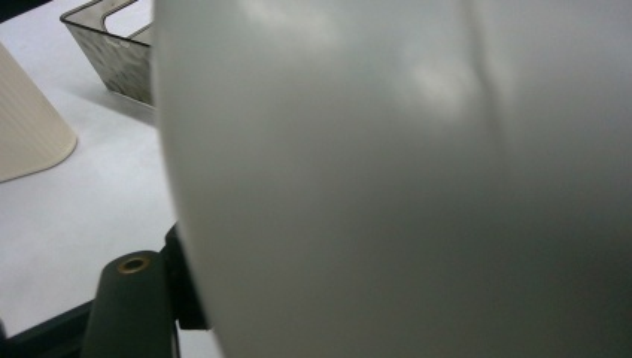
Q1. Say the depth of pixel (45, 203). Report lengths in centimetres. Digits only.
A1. 25.6

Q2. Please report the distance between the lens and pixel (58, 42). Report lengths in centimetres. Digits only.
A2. 41.4

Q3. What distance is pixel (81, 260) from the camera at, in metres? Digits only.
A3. 0.225

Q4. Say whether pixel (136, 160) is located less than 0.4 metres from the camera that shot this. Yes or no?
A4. Yes.

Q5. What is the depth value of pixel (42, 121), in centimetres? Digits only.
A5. 26.1

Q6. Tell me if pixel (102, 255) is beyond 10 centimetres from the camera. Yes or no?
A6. Yes.

